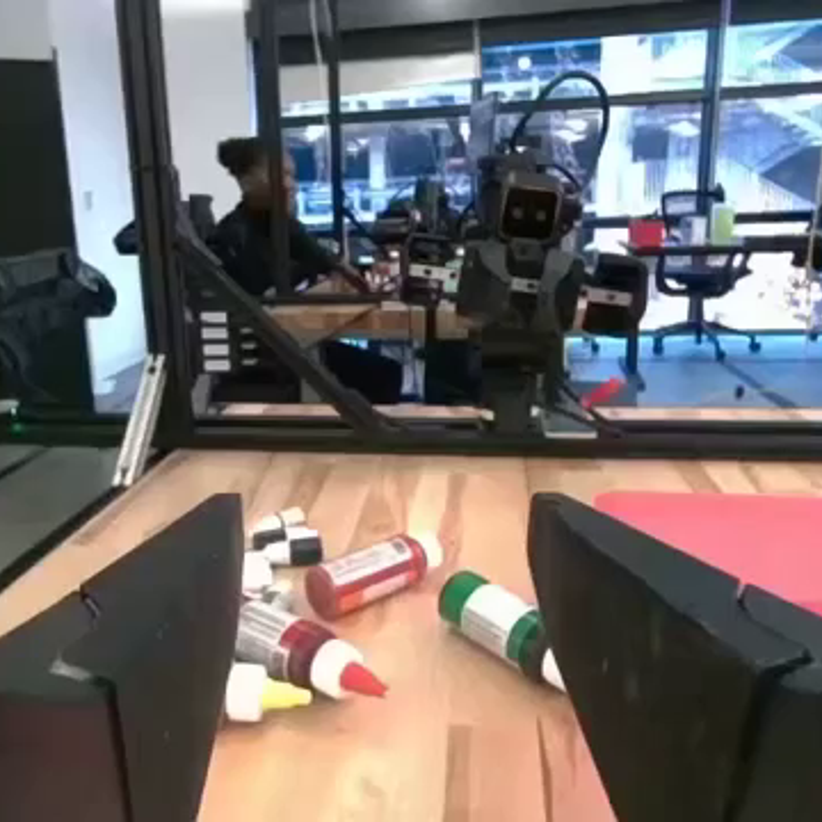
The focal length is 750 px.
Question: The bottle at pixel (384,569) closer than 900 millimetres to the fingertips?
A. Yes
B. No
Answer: A

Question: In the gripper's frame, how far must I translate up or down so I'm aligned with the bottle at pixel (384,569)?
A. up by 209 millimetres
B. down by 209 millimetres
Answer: B

